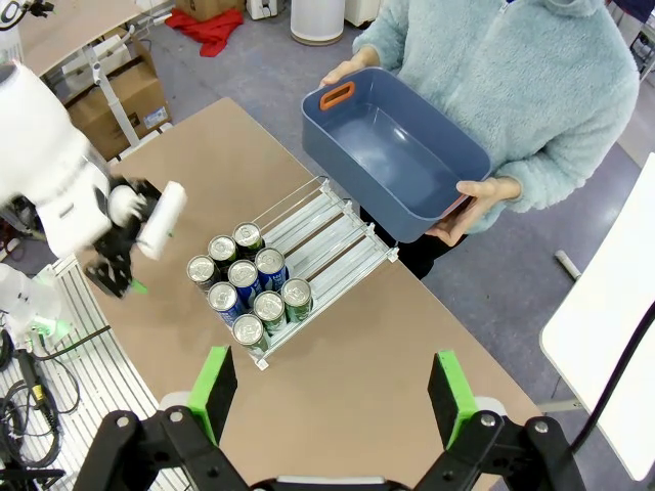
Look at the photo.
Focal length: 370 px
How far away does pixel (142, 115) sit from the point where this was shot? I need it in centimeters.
183.6 centimeters
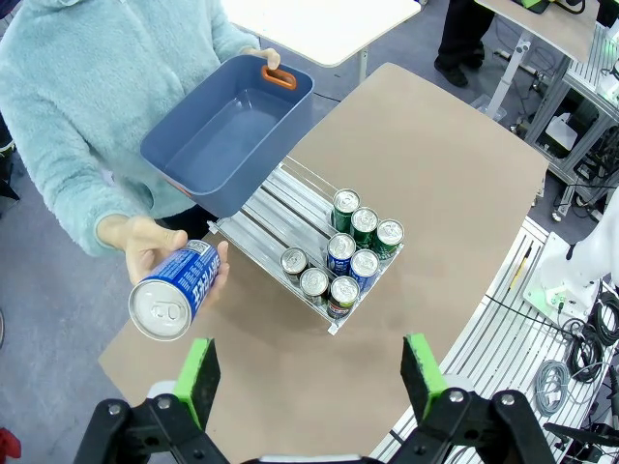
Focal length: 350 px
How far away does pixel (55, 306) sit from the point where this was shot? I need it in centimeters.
162.7 centimeters
